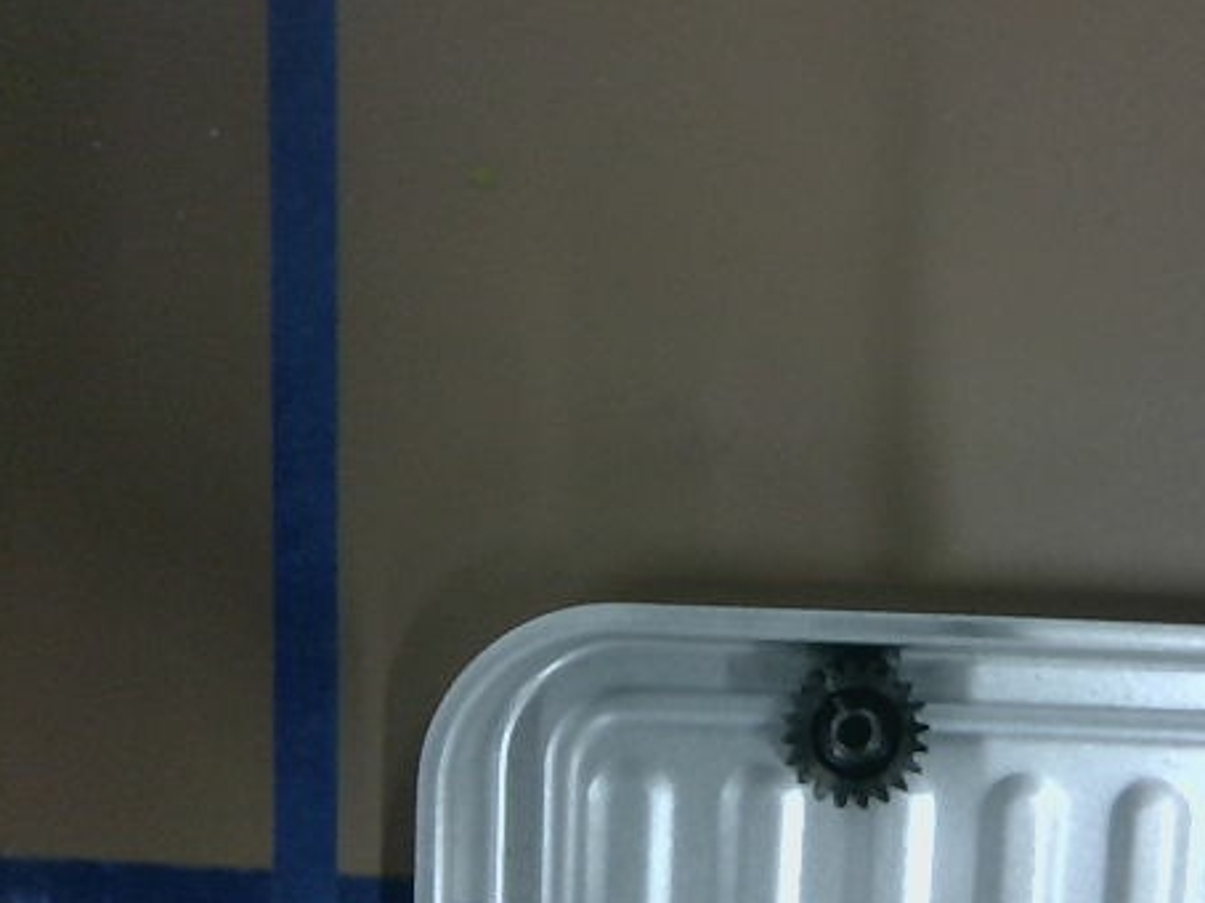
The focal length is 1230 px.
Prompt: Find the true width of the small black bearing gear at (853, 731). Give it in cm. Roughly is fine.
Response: Approx. 2 cm.

